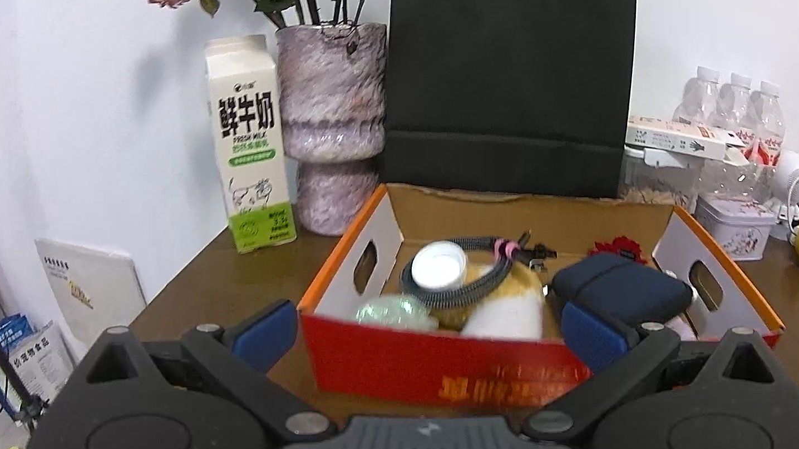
**Teleop here, how wide is the white round lid near (439, 265) so I can set the jaws?
a. 21 millimeters
b. 41 millimeters
c. 10 millimeters
d. 82 millimeters**
b

**which of the cardboard box near (437, 368) and the white round lid near (439, 265) does the camera see from farther away
a. the cardboard box
b. the white round lid**
b

